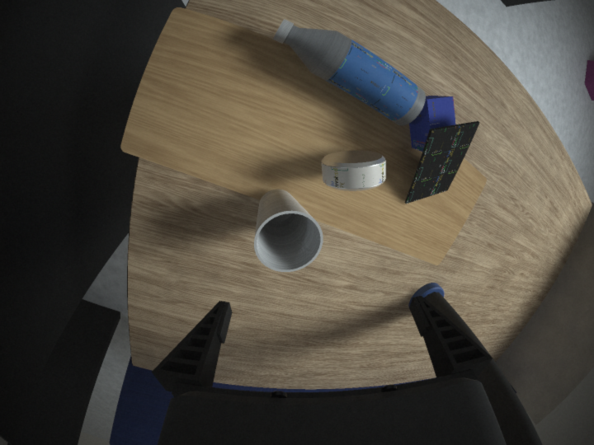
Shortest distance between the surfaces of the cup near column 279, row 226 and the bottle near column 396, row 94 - 0.156 m
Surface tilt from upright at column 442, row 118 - 90 deg
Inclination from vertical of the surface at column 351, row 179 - 63 deg
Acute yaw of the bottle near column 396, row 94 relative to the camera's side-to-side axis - 26 deg
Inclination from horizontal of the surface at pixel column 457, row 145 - 31 deg
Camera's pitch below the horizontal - 63 deg
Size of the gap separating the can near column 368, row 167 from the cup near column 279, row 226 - 0.042 m
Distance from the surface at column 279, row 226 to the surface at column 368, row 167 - 0.157 m
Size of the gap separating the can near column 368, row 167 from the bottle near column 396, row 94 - 0.052 m
